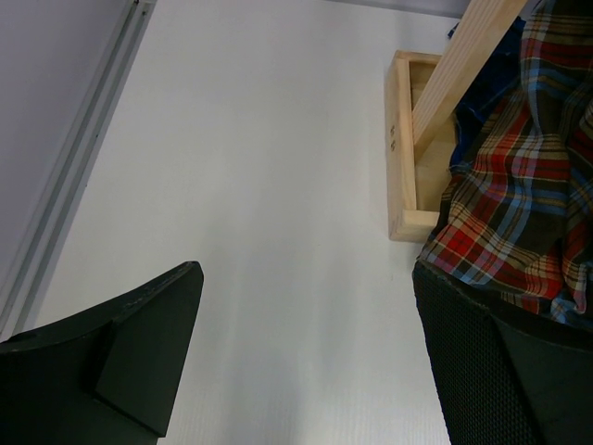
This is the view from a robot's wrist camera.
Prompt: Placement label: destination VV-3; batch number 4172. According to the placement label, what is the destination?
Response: The destination given on the placement label is VV-3.

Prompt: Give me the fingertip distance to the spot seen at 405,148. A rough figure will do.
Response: about 28 cm

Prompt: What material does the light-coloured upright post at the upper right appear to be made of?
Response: Light-coloured wood

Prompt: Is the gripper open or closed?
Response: The gripper is open.

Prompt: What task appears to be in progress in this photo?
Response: The task appears to involve handling pieces of fabric at a wooden stand, although the exact action is not clear.

